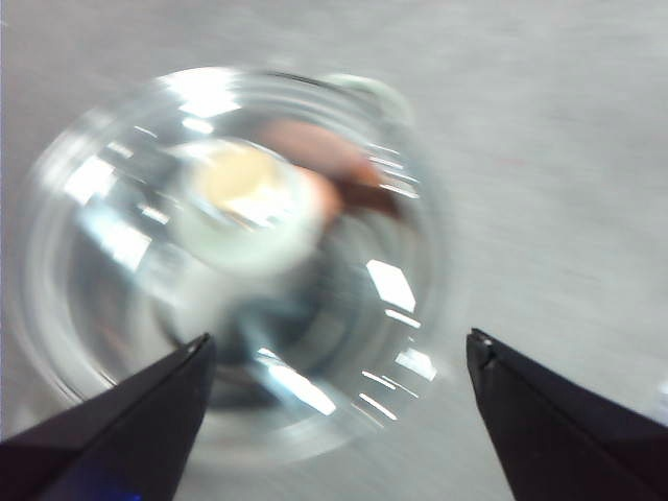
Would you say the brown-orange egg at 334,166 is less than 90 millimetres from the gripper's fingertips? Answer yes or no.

No

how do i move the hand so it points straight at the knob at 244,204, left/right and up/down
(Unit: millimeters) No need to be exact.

46 millimetres to the left; 15 millimetres up

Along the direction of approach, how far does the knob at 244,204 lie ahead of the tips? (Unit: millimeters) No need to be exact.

Approx. 101 millimetres

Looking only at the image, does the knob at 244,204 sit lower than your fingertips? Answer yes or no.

No

